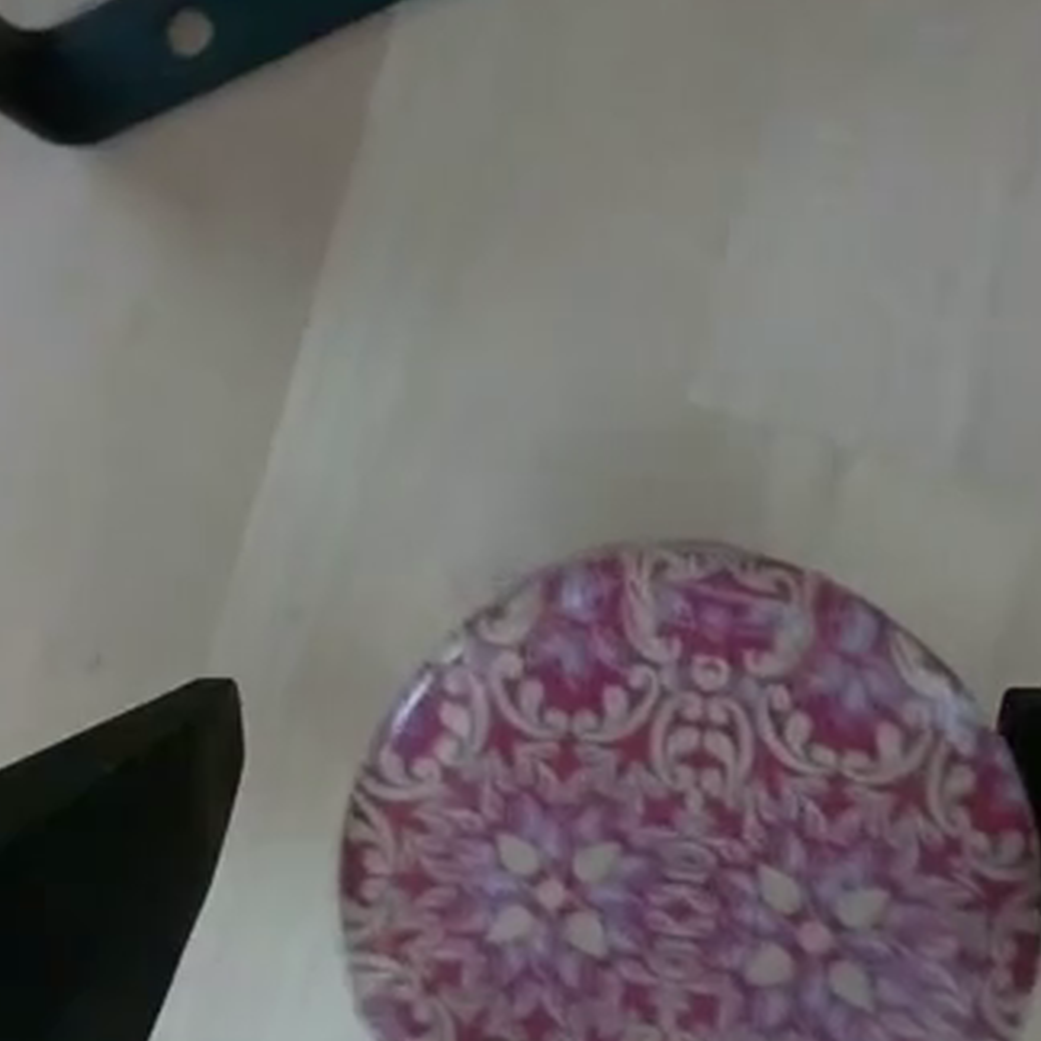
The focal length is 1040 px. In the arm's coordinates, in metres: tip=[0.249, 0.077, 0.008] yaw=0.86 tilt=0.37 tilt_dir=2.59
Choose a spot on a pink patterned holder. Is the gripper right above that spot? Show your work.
Pink patterned holder: at (695, 875)
Where the gripper would land: (613, 728)
Offset right in the picture ~ 0.006 m
Offset up in the picture ~ -0.010 m
Picture right, in the arm's axes = (cos(yaw), sin(yaw)) = (cos(0.86), sin(0.86)) = (0.652, 0.758)
Picture up, in the arm's axes = (-sin(yaw), cos(yaw)) = (-0.758, 0.652)
Move = offset right * picture right + offset up * picture up = 0.006 * (0.652, 0.758) + (-0.010) * (-0.758, 0.652) = (0.011, -0.002) m
New position = tip + move = (0.249, 0.077) + (0.011, -0.002) = (0.260, 0.075) m
Length of the move = sqrt(0.011**2 + (-0.002)**2) = 0.011 m
Lined up (within 0.02 m)? 0.011 < 0.02, so yes
